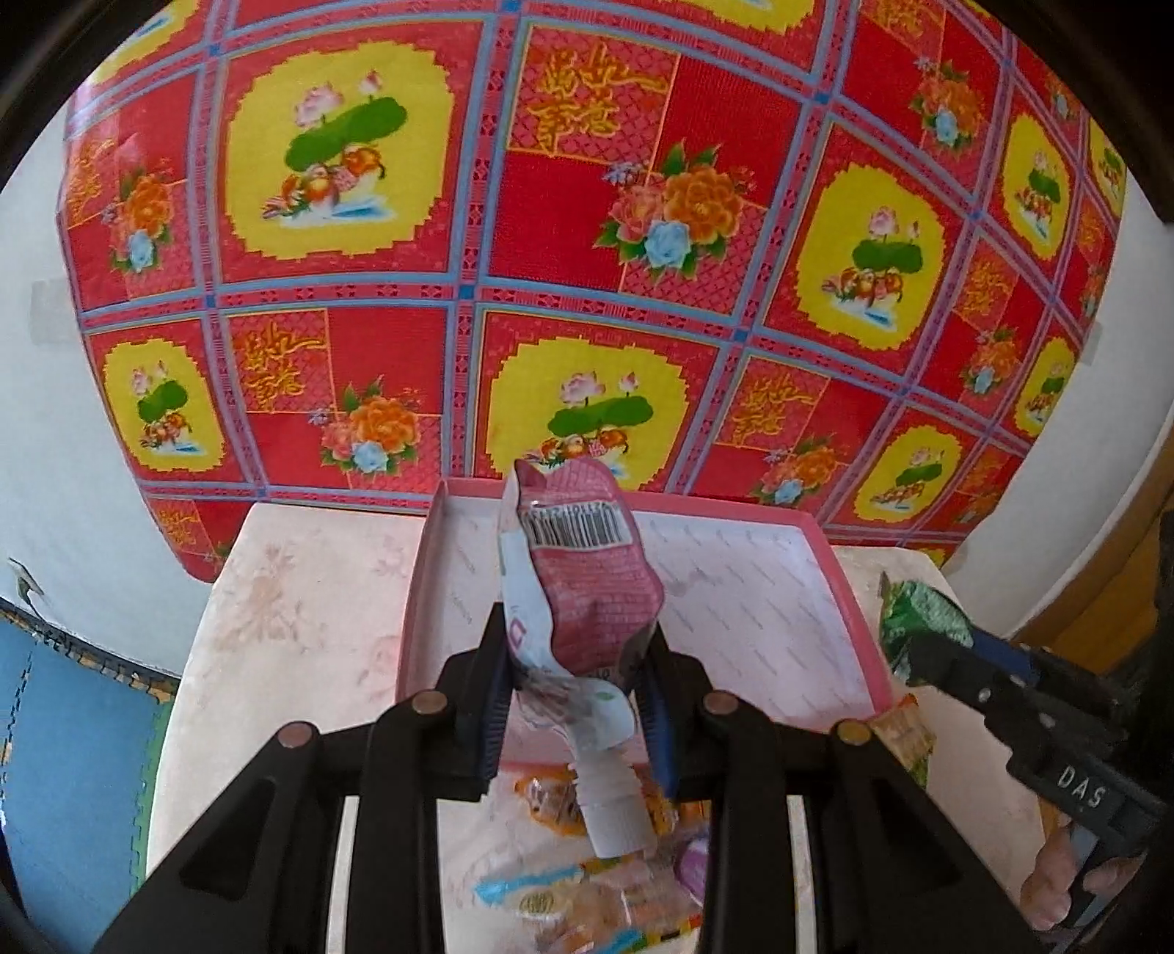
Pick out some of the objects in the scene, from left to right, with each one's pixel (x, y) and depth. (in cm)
purple candy: [690, 867], 14.6 cm
clear plastic snack package: [902, 728], 19.8 cm

